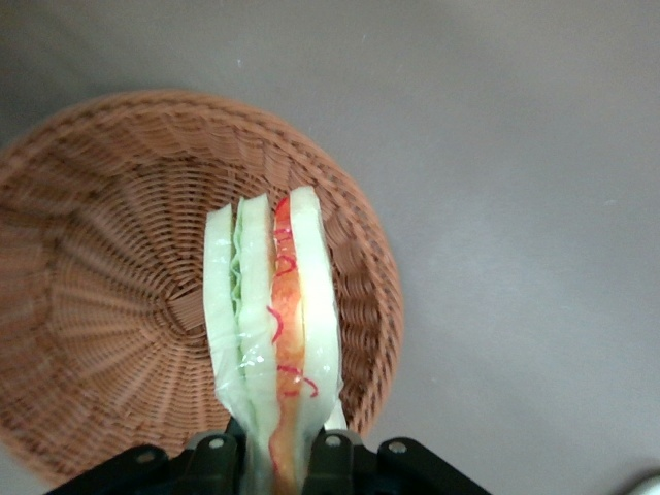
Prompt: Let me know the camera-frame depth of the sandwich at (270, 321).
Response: The camera is 13.2 cm from the sandwich at (270, 321).

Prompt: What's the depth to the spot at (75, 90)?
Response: 28.0 cm or so.

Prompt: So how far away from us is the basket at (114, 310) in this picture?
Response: About 28.9 cm.

